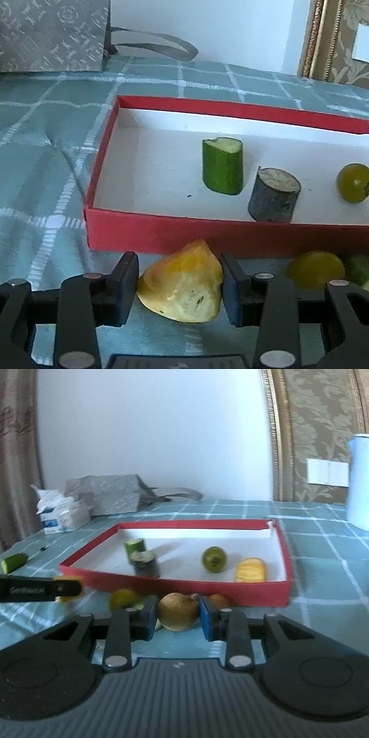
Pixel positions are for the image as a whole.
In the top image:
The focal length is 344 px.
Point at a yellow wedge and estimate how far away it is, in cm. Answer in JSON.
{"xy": [182, 285], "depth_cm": 12.6}
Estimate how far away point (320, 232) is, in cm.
20.0
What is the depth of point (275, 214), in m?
0.236
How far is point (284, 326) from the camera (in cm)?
7.2
